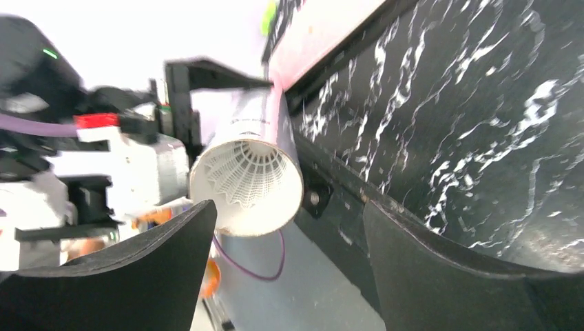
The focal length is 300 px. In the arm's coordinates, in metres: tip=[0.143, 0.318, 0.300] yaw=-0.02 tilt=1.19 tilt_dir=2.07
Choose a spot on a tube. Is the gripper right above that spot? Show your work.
Tube: at (15, 124)
Spot straight below the gripper: (490, 199)
Error right in the picture: about -0.091 m
Error up in the picture: about 0.042 m
Picture right, in the arm's axes = (cos(yaw), sin(yaw)) = (cos(-0.02), sin(-0.02)) = (1.000, -0.020)
Picture up, in the arm's axes = (-sin(yaw), cos(yaw)) = (0.020, 1.000)
Move = error right * picture right + error up * picture up = -0.091 * (1.000, -0.020) + 0.042 * (0.020, 1.000) = (-0.090, 0.044) m
New position = tip + move = (0.143, 0.318) + (-0.090, 0.044) = (0.053, 0.362) m
Length of the move = sqrt((-0.090)^2 + 0.044^2) = 0.100 m
Lined up (within 0.02 m)? 0.100 >= 0.02, so no
